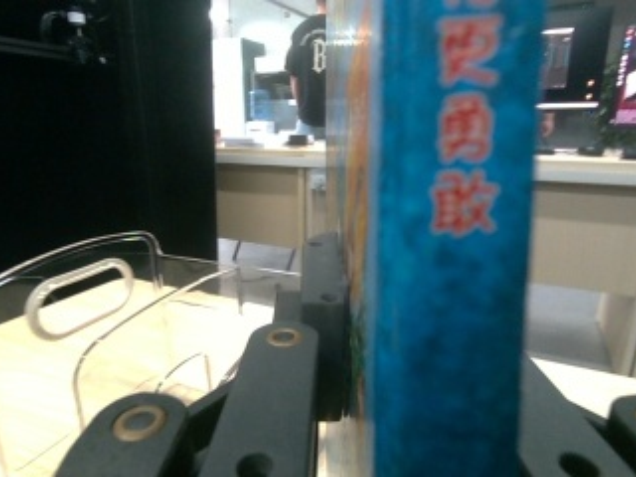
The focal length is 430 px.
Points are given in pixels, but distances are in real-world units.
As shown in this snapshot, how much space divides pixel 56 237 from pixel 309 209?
2.753 ft

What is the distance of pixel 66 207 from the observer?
1271 millimetres

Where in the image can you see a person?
(309,60)

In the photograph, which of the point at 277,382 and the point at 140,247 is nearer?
the point at 277,382

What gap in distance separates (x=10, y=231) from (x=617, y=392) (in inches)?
52.31

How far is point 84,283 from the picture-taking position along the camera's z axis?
0.281 meters

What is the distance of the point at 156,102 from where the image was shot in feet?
4.253

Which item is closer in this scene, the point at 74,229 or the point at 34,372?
the point at 34,372

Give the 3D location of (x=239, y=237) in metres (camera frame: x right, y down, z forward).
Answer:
(-0.336, -0.004, 1.853)

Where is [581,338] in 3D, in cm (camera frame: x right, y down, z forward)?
(103.8, 39.6, 169.9)

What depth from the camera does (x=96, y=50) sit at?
1.251m

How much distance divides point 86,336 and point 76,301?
2.5 centimetres

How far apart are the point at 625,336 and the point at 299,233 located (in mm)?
1174

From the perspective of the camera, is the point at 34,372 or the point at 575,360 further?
the point at 575,360

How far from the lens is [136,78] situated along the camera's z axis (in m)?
1.235

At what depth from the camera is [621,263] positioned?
1.314 metres

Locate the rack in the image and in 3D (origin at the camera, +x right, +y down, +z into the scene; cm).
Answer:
[82, 328], at (-15.4, 5.9, 28.0)

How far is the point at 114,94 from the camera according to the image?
1.327 meters

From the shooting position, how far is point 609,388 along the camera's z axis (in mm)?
385
